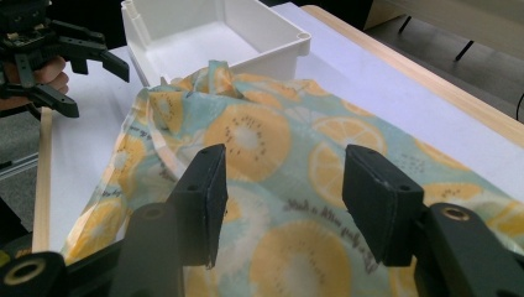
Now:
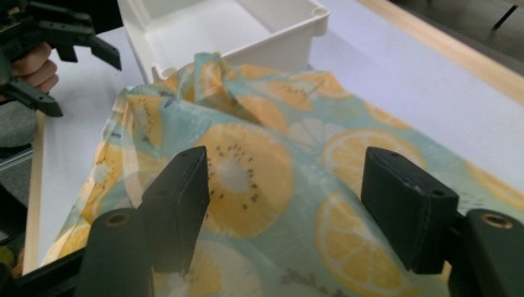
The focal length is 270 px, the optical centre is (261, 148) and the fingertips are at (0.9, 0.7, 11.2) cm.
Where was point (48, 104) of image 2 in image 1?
[69, 105]
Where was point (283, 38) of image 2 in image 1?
[272, 57]
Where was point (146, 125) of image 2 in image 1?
[167, 115]
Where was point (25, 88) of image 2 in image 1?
[49, 90]
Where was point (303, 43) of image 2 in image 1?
[289, 61]
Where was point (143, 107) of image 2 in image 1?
[166, 99]
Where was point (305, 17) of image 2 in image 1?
[291, 40]
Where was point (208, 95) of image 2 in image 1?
[220, 91]
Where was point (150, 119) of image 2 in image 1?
[171, 109]
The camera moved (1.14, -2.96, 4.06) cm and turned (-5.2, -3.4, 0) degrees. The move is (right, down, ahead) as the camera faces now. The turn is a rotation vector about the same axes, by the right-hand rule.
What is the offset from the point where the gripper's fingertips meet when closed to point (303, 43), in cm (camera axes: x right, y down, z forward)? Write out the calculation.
Match in image 1: (289, 61)
Lens distortion: small
Corrected for the turn = (289, 61) rotated by (5.2, 3.4, 0) degrees = (307, 32)
Shift in y = 32 - 43 = -11 px
Pixels from centre = 32 - 148 = -116 px
Depth = (focal length * move down - pixels from centre * move ahead) / shift = (270 * (-2.96) - (-116) * 4.06) / (-11) = (-799.2 - (-470.96)) / (-11) = -328.24 / (-11) = 29.8 cm
Right of the camera = (x - centre x) * depth / focal length = (303 - 261) * 29.8 / 270 = 4.6 cm
Down from the camera = (y - centre y) * depth / focal length = (43 - 148) * 29.8 / 270 = -11.6 cm
From the fingertips = (right, down, depth) - fingertips = (4.6, -11.6, 29.8) - (0.9, 0.7, 11.2) = (3.7, -12.3, 18.6) cm
If I closed now, would that point be between the fingertips? no
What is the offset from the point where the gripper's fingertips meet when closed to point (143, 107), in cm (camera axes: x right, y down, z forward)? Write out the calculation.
Match in image 1: (166, 99)
Lens distortion: small
Corrected for the turn = (166, 99) rotated by (5.2, 3.4, 0) degrees = (182, 74)
Shift in x = 182 - 143 = 39 px
Pixels from centre = 182 - 261 = -79 px
Depth = (focal length * move right - pixels from centre * move ahead) / shift = (270 * 1.14 - (-79) * 4.06) / 39 = (307.8 - (-320.74)) / 39 = 628.54 / 39 = 16.1 cm
Right of the camera = (x - centre x) * depth / focal length = (143 - 261) * 16.1 / 270 = -7.0 cm
Down from the camera = (y - centre y) * depth / focal length = (107 - 148) * 16.1 / 270 = -2.4 cm
From the fingertips = (right, down, depth) - fingertips = (-7.0, -2.4, 16.1) - (0.9, 0.7, 11.2) = (-7.9, -3.1, 4.9) cm
If I closed now, would that point be between the fingertips? no
